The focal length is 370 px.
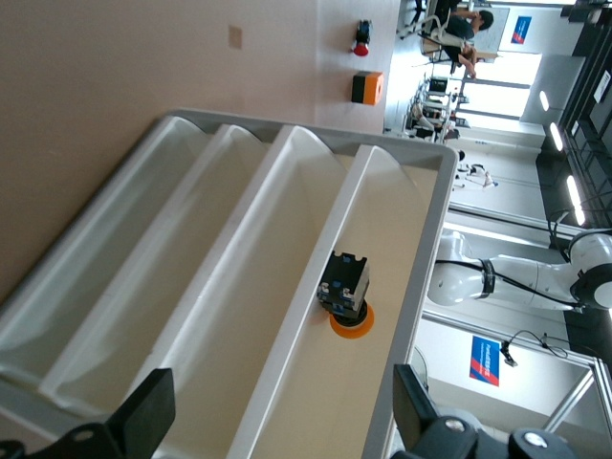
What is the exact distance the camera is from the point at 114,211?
322 millimetres

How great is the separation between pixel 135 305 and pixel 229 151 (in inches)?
6.14

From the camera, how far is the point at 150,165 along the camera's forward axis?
1.138ft

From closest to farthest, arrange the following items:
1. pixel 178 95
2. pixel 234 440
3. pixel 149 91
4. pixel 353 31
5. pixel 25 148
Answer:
pixel 234 440
pixel 25 148
pixel 149 91
pixel 178 95
pixel 353 31

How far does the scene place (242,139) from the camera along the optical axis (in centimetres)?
34.2

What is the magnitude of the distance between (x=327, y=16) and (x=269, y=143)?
1.666 feet

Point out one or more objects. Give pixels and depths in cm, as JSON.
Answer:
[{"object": "button", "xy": [345, 296], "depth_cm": 24.9}]

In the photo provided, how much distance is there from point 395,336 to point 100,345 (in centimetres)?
20.0

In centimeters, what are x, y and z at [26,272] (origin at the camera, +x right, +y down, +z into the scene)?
(-21.8, 3.0, 28.3)

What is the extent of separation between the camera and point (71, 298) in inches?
11.72

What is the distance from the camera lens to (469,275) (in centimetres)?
88.8

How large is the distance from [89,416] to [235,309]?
108mm

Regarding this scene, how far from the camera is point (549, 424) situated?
6.497ft

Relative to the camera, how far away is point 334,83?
0.831 metres

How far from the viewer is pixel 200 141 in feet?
1.205

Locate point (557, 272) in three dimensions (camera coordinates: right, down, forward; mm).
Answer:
(552, 85, 815)

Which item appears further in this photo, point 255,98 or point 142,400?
point 255,98

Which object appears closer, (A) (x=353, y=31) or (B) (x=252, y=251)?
(B) (x=252, y=251)
